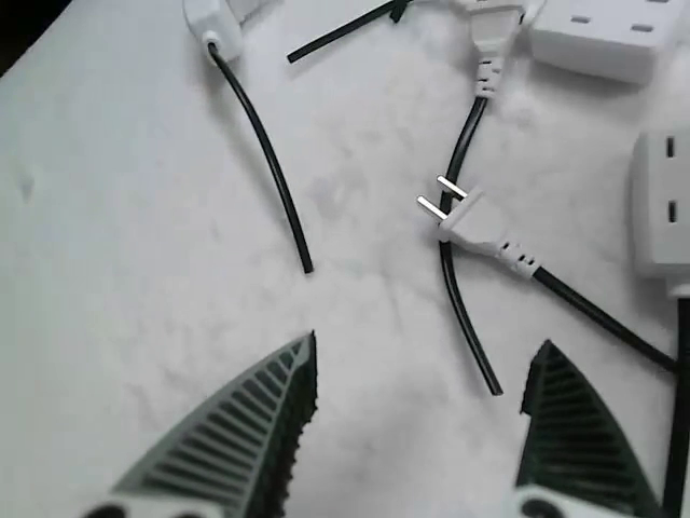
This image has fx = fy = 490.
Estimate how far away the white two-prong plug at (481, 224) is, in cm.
16.9
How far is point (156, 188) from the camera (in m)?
0.24
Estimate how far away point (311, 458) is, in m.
0.19
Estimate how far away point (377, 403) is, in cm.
18.4
